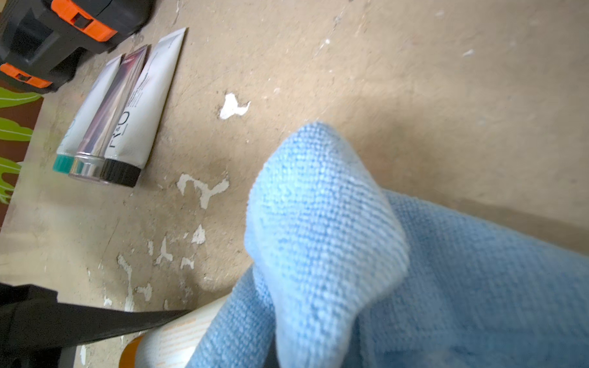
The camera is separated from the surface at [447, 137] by 10.1 cm.
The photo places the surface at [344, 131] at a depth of 12.7 cm.
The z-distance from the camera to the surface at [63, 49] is 31.3 cm.
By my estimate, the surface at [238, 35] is 18.9 cm from the camera.
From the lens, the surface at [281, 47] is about 16.2 cm away.
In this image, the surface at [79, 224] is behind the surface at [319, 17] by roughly 12.8 cm.
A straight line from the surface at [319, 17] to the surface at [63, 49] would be 38.5 cm long.
